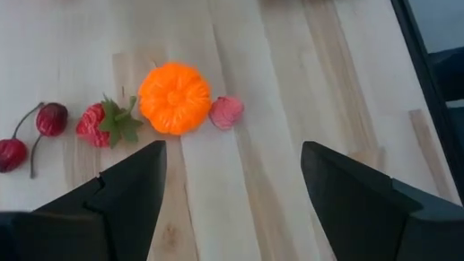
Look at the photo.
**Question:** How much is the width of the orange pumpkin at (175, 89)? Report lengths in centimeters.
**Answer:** 4.8 cm.

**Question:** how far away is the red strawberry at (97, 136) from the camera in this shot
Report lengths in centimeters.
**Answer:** 19.7 cm.

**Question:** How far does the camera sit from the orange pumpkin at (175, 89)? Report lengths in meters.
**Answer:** 0.199 m.

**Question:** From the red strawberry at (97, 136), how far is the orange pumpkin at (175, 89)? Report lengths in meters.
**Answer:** 0.062 m.

